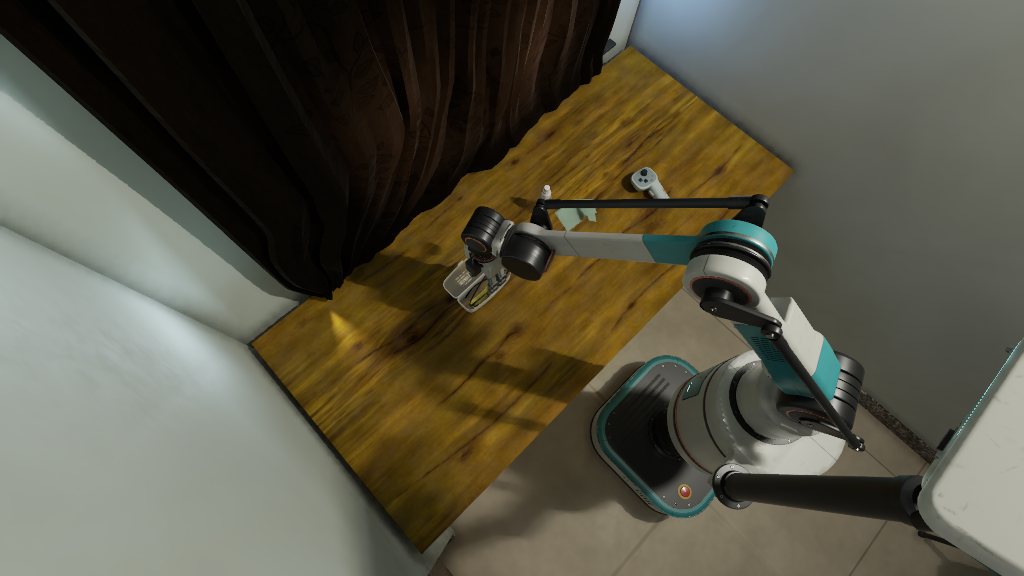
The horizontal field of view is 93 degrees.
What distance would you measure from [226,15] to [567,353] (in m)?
0.964

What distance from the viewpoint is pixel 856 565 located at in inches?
70.13

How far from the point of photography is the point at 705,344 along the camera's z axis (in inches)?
80.63

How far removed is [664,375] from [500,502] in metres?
0.768

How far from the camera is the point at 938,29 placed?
39.56 inches

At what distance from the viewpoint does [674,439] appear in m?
1.355

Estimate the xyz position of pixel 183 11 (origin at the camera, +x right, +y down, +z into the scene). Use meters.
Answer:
(-0.379, -0.319, 0.564)

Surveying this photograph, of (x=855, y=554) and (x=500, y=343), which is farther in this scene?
(x=855, y=554)

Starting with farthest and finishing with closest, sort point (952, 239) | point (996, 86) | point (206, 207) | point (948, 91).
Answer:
point (952, 239)
point (948, 91)
point (996, 86)
point (206, 207)

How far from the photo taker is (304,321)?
1258 millimetres

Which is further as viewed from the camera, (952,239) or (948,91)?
(952,239)

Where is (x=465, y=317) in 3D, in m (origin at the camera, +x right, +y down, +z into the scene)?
(-0.121, 0.077, 1.276)

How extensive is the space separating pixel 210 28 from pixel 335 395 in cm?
84.6

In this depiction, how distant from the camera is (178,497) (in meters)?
0.514

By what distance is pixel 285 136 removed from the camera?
0.765 meters

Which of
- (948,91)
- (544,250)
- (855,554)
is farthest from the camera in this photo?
(855,554)

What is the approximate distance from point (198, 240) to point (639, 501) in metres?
1.663

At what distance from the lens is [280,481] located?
775 millimetres

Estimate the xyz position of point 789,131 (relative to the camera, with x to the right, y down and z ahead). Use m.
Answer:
(0.801, -0.452, 1.412)

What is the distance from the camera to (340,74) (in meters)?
0.772

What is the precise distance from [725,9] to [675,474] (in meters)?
1.435

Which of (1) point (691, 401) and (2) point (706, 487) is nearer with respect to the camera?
(1) point (691, 401)

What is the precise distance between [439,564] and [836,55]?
1900 millimetres
